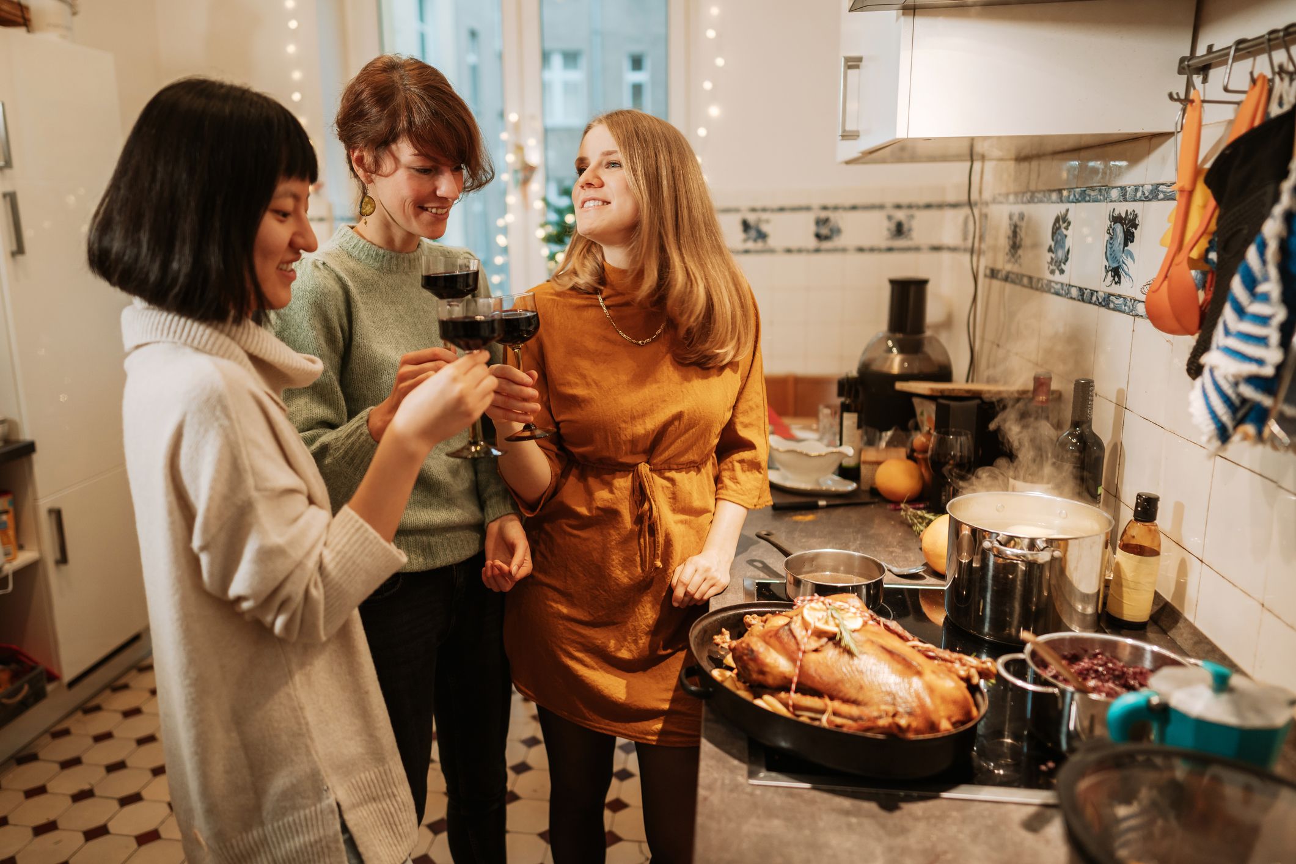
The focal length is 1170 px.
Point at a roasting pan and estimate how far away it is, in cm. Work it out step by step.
Pixel: (819, 737)
Opposite edges: (692, 660), (965, 765)
Apparent span = sqrt((965 - 692)**2 + (765 - 660)**2) = 292 px
Actual span ~ 36.0 cm
Depth = focal length * actual span / apparent span = 1170 * 36.0 / 292 = 144.2 cm
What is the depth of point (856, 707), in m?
1.462
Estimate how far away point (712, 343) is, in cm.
206.1
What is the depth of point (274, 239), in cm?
145.6
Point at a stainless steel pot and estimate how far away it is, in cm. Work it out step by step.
Pixel: (1068, 702)
Opposite edges: (1026, 711), (1163, 648)
Apparent span = sqrt((1163 - 1026)**2 + (711 - 648)**2) = 151 px
Actual span ~ 19.3 cm
Depth = focal length * actual span / apparent span = 1170 * 19.3 / 151 = 149.5 cm
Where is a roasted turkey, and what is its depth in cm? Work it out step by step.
Pixel: (855, 670)
Opposite edges: (718, 636), (975, 704)
Apparent span = sqrt((975 - 718)**2 + (704 - 636)**2) = 266 px
Actual span ~ 34.5 cm
Depth = focal length * actual span / apparent span = 1170 * 34.5 / 266 = 151.7 cm
